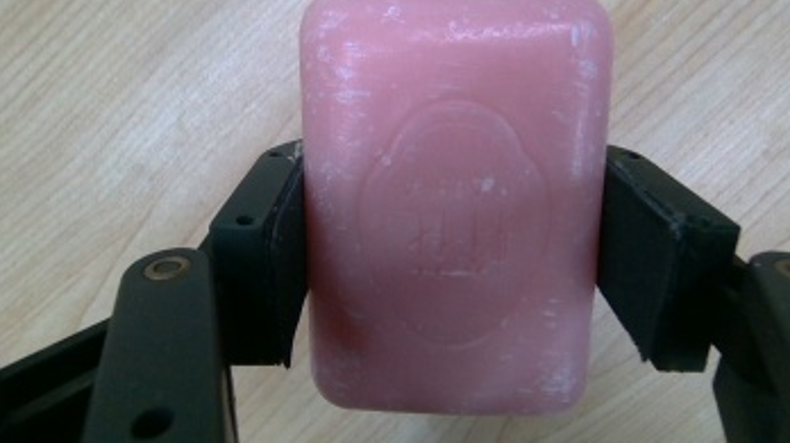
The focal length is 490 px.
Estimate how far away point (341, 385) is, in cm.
8.0
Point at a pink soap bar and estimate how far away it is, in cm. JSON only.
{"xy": [455, 78], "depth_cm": 7.1}
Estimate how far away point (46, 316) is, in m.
0.153
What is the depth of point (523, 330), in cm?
7.7
